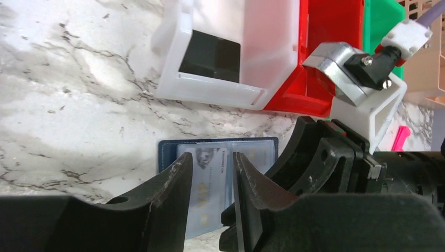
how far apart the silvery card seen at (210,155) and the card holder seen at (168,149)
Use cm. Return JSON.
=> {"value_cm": 4.5}
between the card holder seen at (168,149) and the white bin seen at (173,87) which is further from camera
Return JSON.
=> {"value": "card holder"}
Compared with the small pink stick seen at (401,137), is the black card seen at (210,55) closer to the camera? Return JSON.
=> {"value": true}
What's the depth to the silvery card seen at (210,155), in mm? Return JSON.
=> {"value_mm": 245}
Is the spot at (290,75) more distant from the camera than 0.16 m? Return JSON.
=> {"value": true}
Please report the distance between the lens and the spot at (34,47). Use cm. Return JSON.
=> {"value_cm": 17.4}
